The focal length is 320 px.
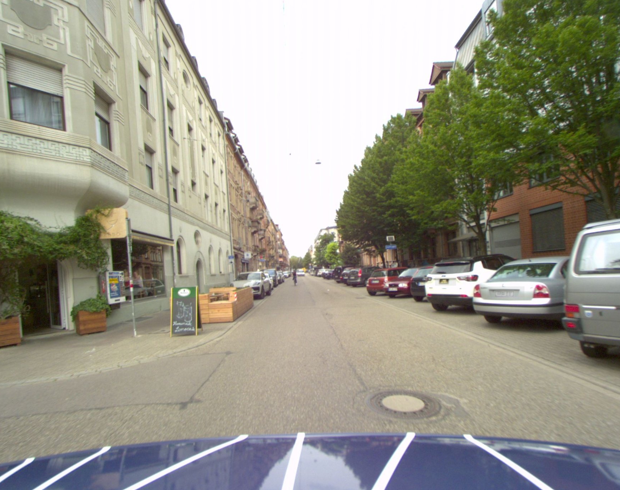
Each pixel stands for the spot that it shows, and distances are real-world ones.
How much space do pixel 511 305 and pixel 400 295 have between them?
8127mm

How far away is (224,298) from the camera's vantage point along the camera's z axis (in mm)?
14542

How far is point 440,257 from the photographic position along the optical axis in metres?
30.9

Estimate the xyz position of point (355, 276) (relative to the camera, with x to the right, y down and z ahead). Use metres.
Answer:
(3.46, 2.51, 25.07)

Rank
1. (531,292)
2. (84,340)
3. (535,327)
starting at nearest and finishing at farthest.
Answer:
(531,292)
(535,327)
(84,340)

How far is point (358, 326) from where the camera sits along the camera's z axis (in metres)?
9.02

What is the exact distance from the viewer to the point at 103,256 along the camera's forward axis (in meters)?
9.55

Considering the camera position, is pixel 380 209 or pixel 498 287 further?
pixel 380 209

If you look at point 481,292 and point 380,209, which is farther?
point 380,209

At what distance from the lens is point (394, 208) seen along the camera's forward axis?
29453 mm

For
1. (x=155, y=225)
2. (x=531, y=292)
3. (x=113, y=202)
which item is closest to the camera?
(x=531, y=292)

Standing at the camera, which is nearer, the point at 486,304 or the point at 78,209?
the point at 486,304

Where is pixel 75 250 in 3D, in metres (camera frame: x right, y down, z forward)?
(-6.50, 0.17, 8.84)

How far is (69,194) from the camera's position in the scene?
28.2 feet

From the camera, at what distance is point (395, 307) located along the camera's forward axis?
12.9m

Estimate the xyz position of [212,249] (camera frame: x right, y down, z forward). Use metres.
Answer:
(-7.32, 0.42, 24.17)

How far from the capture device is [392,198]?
26.6m

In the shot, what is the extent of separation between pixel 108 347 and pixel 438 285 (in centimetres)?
901

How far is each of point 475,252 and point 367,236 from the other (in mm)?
10829

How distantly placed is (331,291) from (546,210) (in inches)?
541

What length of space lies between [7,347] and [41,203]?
369cm

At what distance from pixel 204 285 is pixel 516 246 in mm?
21855

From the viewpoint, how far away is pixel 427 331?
804cm
